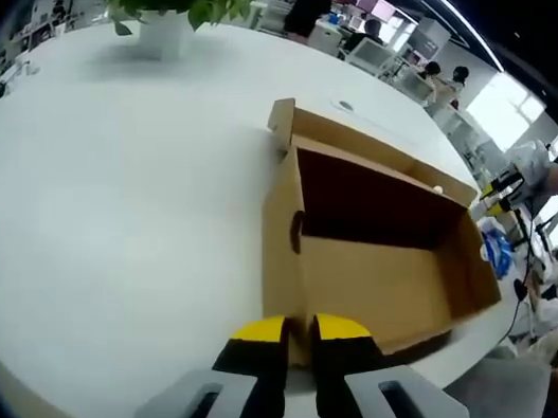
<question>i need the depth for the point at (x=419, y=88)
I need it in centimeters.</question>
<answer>Around 229.0 cm.</answer>
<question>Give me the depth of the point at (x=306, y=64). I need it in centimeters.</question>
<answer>Around 61.7 cm.</answer>
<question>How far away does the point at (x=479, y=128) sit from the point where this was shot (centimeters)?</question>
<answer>Around 292.7 cm.</answer>
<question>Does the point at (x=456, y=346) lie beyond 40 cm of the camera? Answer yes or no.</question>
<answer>No.</answer>
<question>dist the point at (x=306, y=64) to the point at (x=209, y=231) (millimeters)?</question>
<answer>Around 662 mm.</answer>
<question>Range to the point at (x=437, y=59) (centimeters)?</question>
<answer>Around 341.9 cm.</answer>
